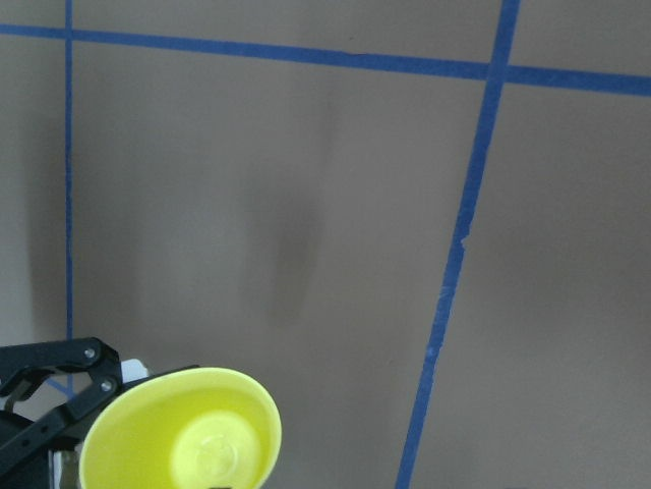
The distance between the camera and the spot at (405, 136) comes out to 30.4 cm.
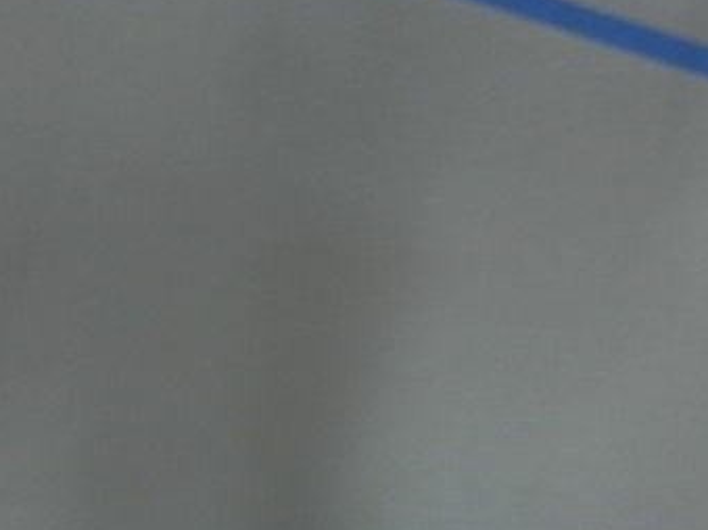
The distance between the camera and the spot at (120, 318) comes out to 33.3 cm.
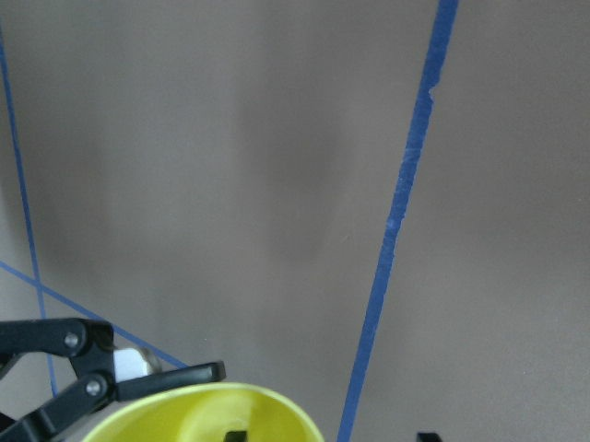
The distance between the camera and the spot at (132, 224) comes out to 38.5 cm.
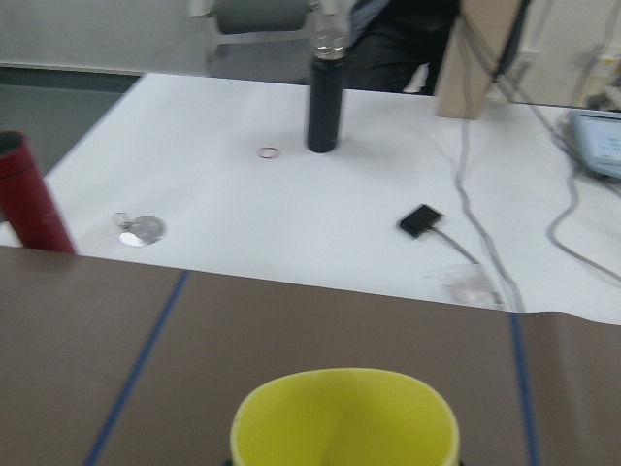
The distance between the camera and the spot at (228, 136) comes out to 79.5 cm.
